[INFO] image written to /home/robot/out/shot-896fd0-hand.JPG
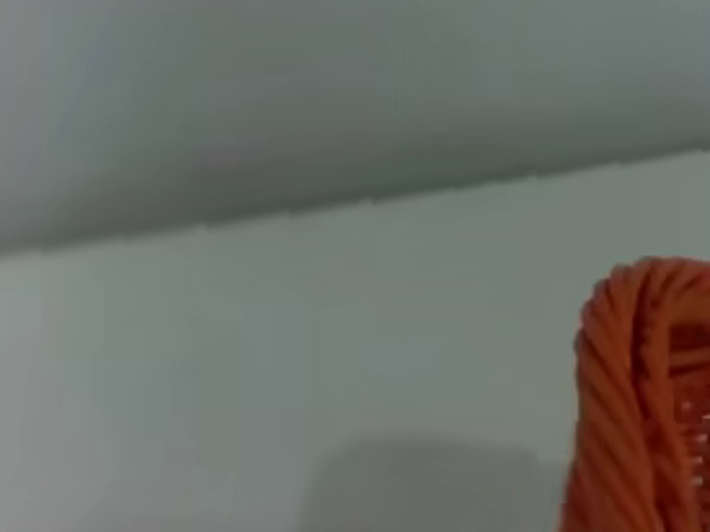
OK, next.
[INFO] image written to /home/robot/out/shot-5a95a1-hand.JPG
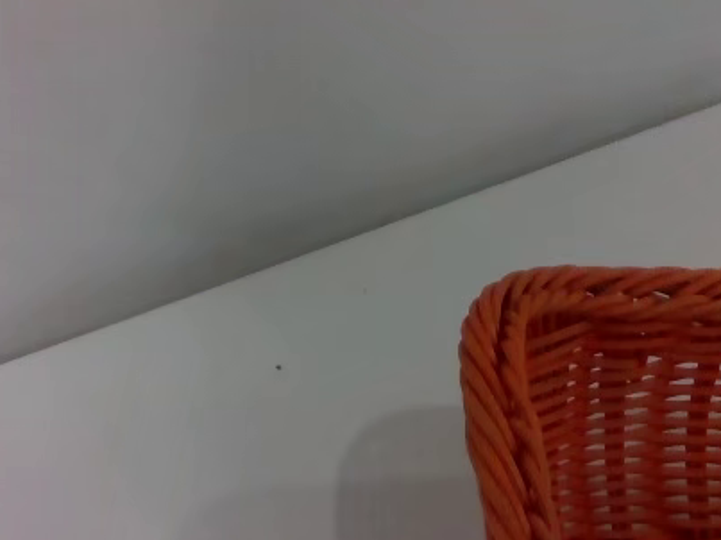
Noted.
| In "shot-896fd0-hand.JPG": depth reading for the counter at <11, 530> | 15.2 in |
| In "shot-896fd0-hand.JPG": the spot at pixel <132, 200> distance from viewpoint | 19.6 in |
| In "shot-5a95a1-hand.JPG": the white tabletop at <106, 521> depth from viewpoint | 14.6 in |
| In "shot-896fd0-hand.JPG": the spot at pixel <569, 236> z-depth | 19.5 in |
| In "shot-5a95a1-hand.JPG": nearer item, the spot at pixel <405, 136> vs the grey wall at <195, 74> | The grey wall at <195, 74> |
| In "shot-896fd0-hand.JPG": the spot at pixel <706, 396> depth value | 13.0 in |
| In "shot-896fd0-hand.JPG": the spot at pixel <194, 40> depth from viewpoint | 18.1 in |
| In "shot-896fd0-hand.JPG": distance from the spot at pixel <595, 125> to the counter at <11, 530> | 10.3 in |
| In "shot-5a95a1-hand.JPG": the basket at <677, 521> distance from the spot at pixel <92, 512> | 7.9 in |
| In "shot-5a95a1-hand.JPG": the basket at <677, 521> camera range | 14.6 in |
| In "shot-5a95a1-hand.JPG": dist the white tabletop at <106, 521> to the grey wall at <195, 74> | 6.7 in |
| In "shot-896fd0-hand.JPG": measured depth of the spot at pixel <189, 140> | 19.3 in |
